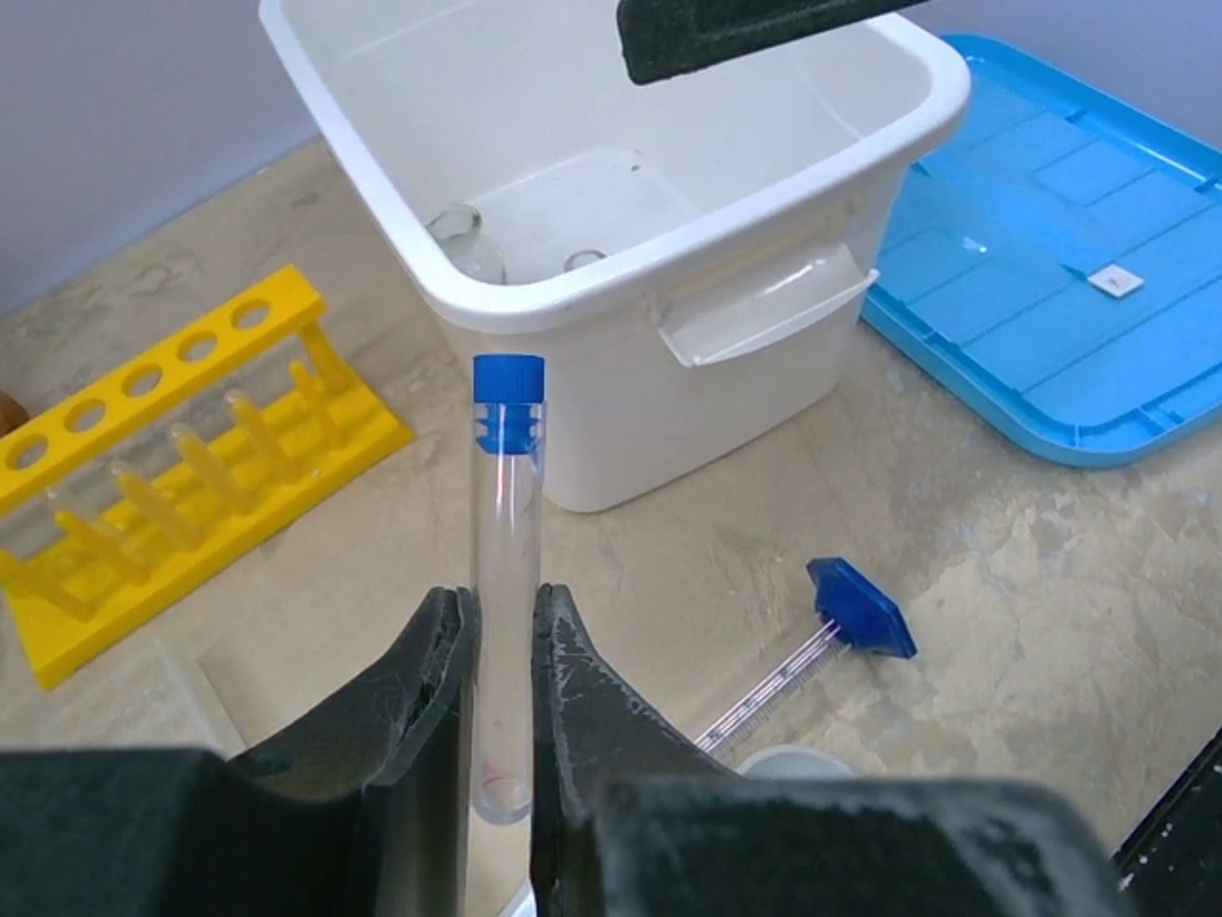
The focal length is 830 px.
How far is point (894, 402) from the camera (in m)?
0.447
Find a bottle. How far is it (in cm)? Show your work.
Position in the image: (506, 373)
Edges: (472, 590), (537, 590)
Apparent size = 537 - 472 = 65 px
Physical size ≈ 1.1 cm
Distance = focal length * physical size / apparent size = 830 * 1.1 / 65 = 14.0 cm
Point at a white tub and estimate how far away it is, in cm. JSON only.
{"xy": [720, 172], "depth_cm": 52.3}
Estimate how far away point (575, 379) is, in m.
0.331
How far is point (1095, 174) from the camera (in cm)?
50.7
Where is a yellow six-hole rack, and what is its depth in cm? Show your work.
Position in the image: (136, 553)
Edges: (87, 388), (211, 574)
Apparent size = sqrt((211 - 87)^2 + (574 - 388)^2) = 224 px
Physical size ≈ 11.5 cm
Distance = focal length * physical size / apparent size = 830 * 11.5 / 224 = 42.6 cm
